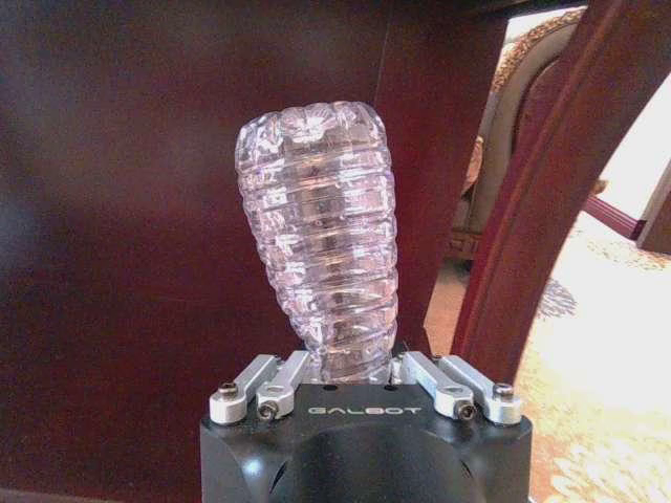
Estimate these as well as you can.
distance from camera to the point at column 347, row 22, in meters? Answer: 0.635 m.
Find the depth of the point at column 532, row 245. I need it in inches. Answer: 15.0 in.
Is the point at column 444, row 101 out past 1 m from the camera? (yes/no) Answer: No.
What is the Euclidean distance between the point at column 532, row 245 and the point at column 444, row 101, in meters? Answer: 0.382 m.
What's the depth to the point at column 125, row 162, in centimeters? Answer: 74.0 cm.
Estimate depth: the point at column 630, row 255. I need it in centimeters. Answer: 157.8 cm.
